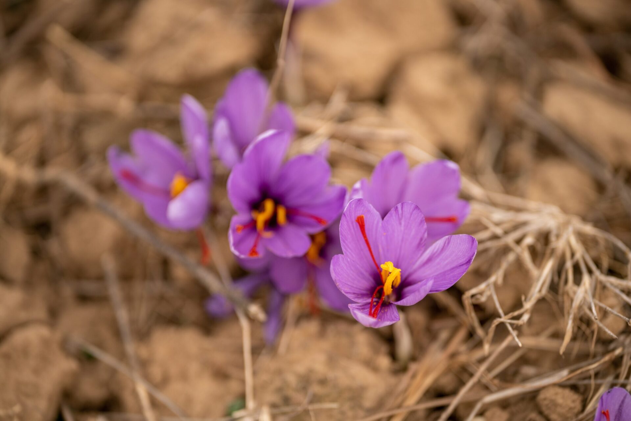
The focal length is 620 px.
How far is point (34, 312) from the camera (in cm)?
24.9
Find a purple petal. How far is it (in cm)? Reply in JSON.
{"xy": [196, 134], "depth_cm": 23.2}
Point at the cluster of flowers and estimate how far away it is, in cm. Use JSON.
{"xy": [305, 210], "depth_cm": 21.6}
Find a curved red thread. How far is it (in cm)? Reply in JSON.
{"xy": [365, 239], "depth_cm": 18.8}
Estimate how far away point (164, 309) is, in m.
0.274
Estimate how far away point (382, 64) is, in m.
0.313
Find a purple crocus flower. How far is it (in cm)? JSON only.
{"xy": [394, 260], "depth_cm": 19.3}
